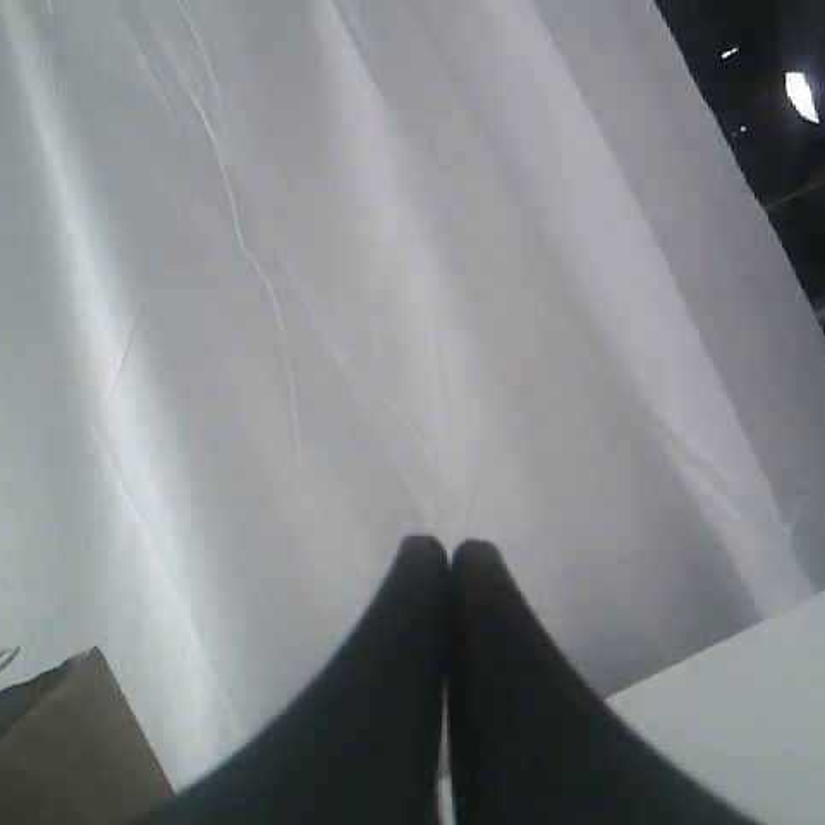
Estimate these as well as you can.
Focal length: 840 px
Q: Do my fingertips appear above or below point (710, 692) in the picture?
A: Above.
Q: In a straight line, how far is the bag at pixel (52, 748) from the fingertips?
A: 0.299 m.
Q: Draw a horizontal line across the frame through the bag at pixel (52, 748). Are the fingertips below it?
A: No.
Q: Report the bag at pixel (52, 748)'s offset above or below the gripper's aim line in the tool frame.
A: Down 0.188 m.
